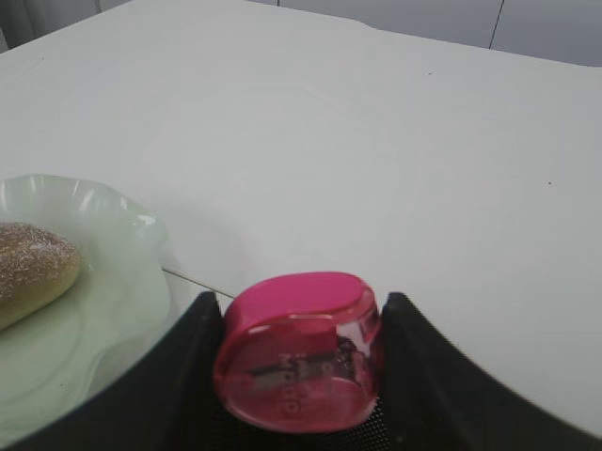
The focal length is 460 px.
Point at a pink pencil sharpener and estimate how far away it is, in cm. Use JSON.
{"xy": [299, 349], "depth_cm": 10.2}
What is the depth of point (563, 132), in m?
0.53
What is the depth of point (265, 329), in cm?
9.9
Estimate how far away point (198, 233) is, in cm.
39.0
